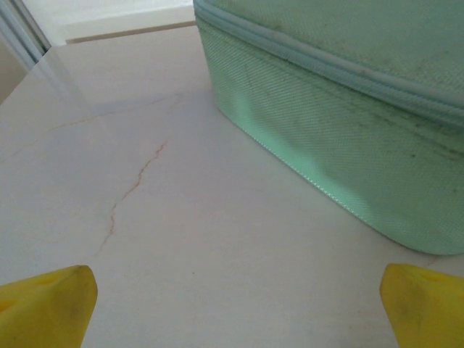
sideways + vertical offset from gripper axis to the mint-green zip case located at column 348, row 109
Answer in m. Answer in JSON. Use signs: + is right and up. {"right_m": 0.049, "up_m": 0.043}
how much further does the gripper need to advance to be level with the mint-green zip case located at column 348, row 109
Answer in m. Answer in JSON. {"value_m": 0.057}
